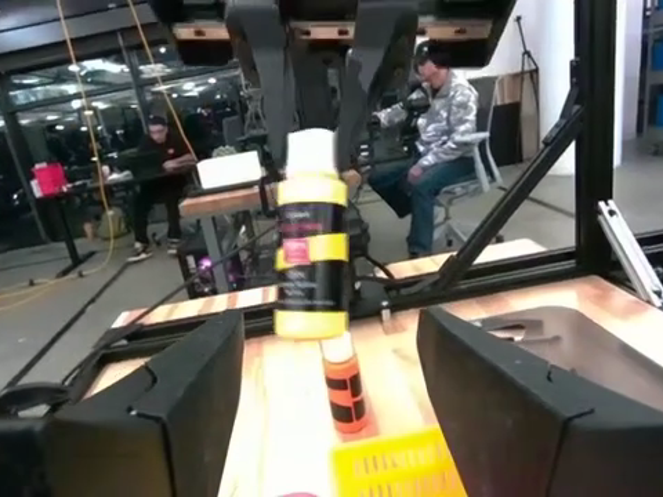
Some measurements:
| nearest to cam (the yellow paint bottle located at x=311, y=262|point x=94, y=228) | The yellow paint bottle located at x=311, y=262 |
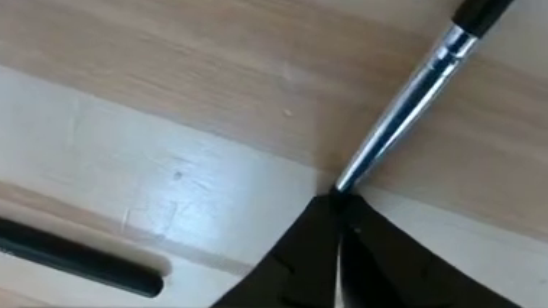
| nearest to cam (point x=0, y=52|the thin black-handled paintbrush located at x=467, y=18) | The thin black-handled paintbrush located at x=467, y=18 |
